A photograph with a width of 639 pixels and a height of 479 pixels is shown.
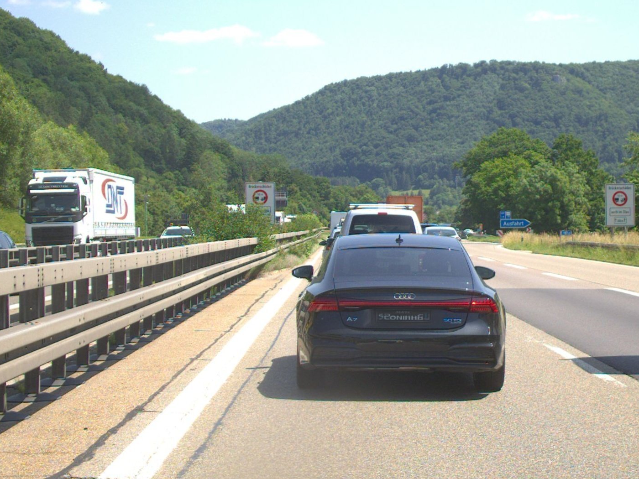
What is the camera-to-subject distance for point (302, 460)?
394 inches

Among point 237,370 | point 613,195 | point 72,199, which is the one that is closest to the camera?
point 237,370

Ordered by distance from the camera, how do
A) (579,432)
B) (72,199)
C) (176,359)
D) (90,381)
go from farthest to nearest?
(72,199)
(176,359)
(90,381)
(579,432)

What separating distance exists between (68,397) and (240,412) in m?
1.81

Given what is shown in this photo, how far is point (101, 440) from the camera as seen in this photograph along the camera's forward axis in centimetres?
1095

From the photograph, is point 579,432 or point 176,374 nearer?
point 579,432

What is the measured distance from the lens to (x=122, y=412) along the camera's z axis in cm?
1251

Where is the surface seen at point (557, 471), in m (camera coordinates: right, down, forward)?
(1.47, 1.42, 9.63)

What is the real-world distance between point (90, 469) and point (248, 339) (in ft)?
35.4

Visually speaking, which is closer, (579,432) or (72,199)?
(579,432)

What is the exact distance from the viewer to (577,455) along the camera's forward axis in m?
10.4

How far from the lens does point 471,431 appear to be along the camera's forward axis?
1145 centimetres

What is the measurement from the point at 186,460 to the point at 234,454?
1.27ft

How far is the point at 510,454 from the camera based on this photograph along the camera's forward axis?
10356 millimetres

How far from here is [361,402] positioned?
13339 mm

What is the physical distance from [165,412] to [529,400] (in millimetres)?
3238

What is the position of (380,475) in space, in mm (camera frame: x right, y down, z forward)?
(368, 1407, 9370)

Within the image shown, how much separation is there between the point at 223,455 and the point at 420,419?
2.42 metres

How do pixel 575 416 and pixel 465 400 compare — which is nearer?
pixel 575 416

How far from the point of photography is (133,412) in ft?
40.9

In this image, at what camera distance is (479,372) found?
1302 centimetres

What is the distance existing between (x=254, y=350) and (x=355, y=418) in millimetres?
6537

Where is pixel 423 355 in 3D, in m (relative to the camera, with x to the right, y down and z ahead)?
(0.86, 0.95, 12.89)
